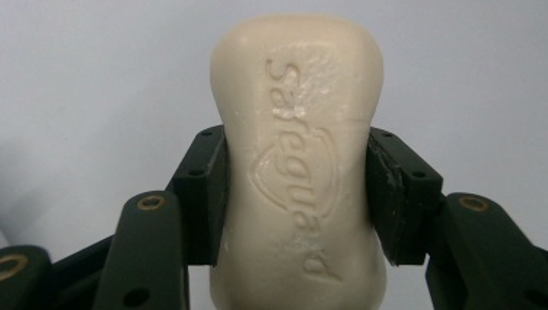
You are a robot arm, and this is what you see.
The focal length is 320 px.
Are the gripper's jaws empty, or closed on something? Closed on a bar of soap
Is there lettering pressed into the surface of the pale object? Yes, there is a word pressed into its surface.
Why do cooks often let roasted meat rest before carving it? Resting helps the meat keep more of its juices when it is cut.
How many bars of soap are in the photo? There is one bar of soap.
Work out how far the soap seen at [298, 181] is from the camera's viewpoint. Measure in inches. About 3.2 inches
